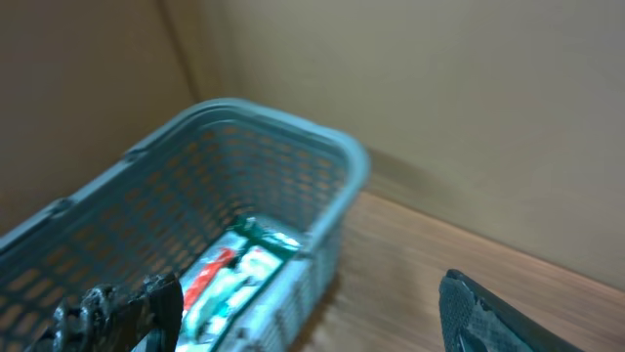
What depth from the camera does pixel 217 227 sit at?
59.4 cm

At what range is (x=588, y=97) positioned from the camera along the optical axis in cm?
36.6

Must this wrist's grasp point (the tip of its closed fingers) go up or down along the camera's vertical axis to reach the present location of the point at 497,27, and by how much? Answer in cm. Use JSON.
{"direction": "up", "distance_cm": 21.0}

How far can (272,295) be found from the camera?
0.284m

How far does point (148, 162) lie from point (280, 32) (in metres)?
0.310

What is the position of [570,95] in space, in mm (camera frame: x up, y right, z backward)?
(97, 307, -374)

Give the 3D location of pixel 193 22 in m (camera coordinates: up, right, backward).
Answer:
(0.275, -0.215, -0.564)

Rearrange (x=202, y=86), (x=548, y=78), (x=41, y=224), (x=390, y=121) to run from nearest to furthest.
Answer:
(x=41, y=224), (x=548, y=78), (x=390, y=121), (x=202, y=86)

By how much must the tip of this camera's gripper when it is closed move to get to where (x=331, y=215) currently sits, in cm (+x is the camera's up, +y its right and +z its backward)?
(-0.6, 1.9, -23.2)

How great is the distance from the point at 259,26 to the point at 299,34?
0.290 ft

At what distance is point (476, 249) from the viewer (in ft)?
1.950

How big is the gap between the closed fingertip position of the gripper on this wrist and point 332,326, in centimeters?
47.7

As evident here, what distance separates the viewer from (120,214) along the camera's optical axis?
1.388ft

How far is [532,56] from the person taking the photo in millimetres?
371

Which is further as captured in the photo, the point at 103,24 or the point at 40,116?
the point at 103,24

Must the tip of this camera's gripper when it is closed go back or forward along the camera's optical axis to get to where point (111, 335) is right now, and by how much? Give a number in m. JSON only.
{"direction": "back", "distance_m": 0.032}

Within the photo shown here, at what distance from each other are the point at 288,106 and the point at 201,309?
0.415 metres

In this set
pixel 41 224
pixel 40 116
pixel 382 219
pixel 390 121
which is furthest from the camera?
pixel 382 219

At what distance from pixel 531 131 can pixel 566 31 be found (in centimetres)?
13.2

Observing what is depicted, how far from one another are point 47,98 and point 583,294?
853mm

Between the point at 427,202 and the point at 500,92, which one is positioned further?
the point at 427,202

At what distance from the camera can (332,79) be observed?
0.558 m

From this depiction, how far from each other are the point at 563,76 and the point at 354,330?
0.456m

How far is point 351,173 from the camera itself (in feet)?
1.225

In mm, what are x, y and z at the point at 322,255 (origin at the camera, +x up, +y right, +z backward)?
(-93, 11, -373)

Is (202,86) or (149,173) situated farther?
(202,86)

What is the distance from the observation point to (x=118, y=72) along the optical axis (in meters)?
0.473
